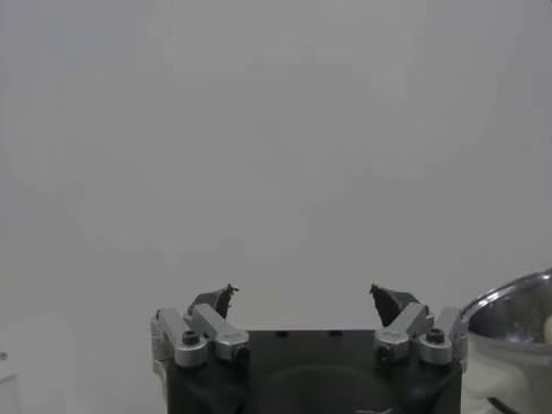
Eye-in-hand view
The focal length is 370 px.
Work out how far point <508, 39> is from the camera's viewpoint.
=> about 68.9 centimeters
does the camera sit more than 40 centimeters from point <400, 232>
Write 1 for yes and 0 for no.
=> 1
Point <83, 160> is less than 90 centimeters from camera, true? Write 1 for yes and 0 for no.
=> 1
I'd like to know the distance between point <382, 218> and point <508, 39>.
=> about 42.3 centimeters
